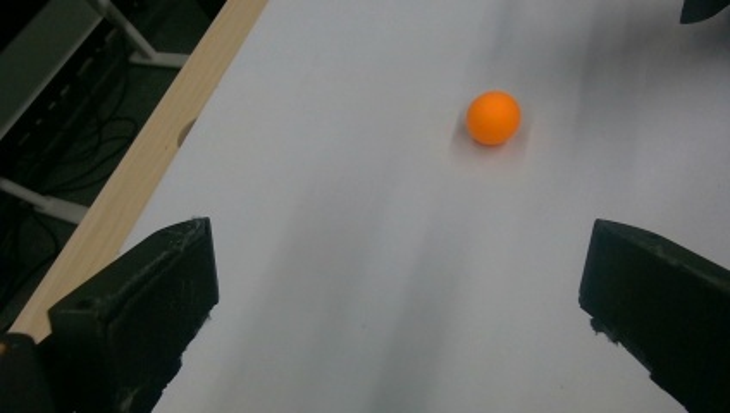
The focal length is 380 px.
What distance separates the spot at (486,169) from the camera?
About 29.6 cm.
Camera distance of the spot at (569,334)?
About 23.3 cm.
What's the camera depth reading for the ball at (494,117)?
About 27.3 cm.
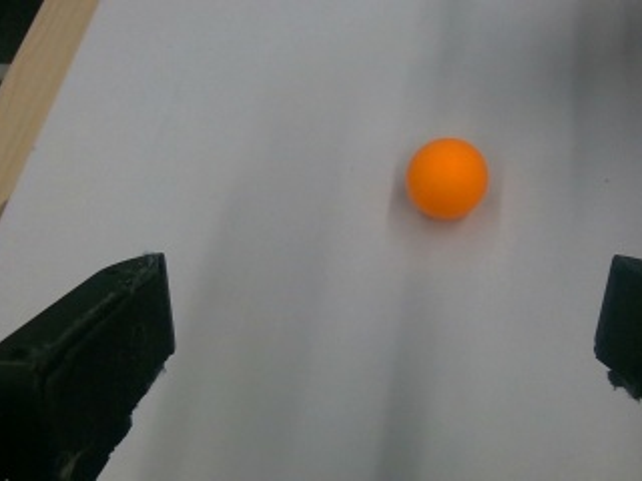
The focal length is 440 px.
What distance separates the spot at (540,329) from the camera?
About 20.2 cm.
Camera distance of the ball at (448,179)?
About 20.2 cm.
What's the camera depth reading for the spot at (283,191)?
About 26.6 cm.
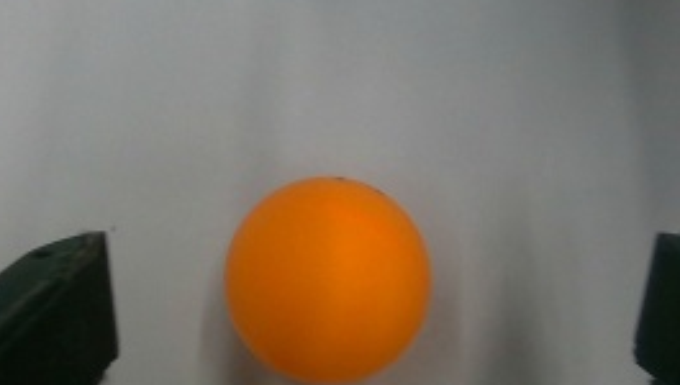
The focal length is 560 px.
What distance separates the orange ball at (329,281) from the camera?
About 9.5 cm.
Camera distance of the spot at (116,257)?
About 13.8 cm.
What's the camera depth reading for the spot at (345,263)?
About 9.6 cm.
